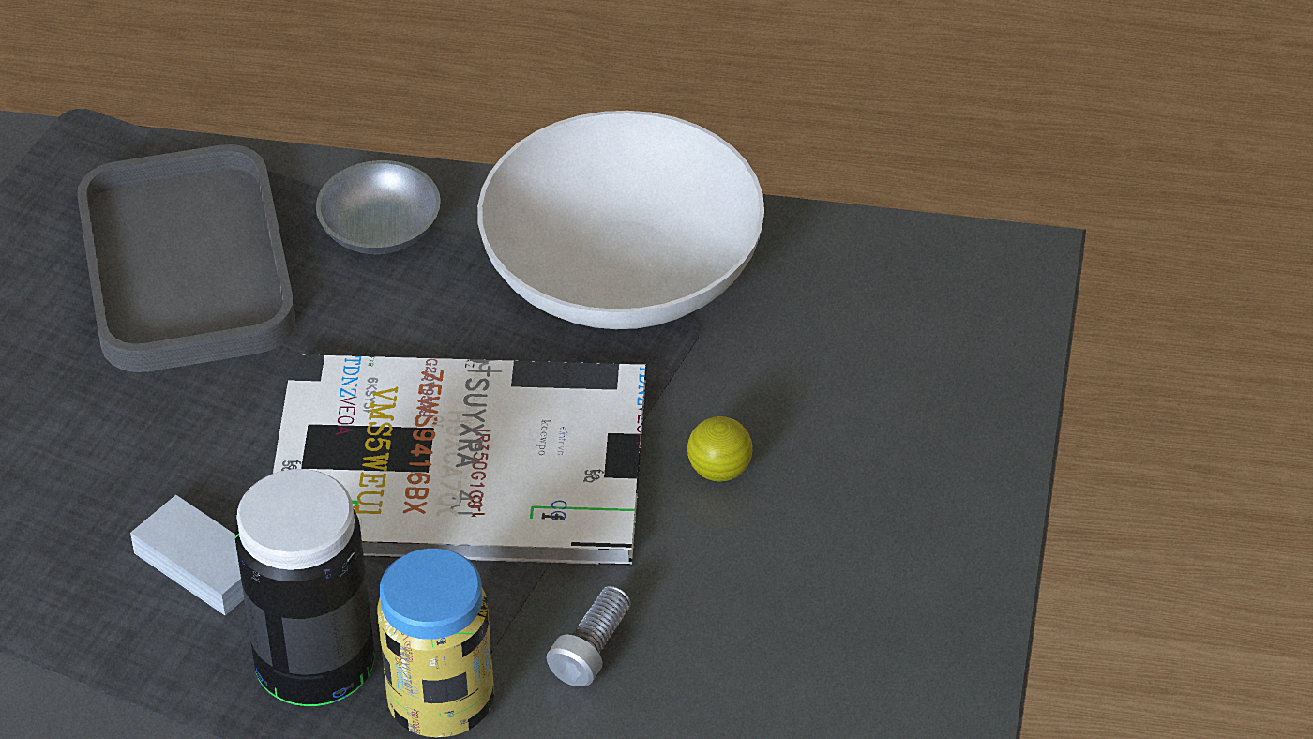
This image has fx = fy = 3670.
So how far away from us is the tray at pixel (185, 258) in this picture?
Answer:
about 2.38 m
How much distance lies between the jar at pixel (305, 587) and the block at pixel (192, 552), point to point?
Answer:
about 0.16 m
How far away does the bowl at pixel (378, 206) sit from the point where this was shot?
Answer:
about 2.41 m
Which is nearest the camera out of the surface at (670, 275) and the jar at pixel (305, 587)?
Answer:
the jar at pixel (305, 587)
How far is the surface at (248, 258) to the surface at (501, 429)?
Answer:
about 0.24 m
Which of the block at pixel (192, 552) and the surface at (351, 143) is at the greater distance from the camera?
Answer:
the surface at (351, 143)
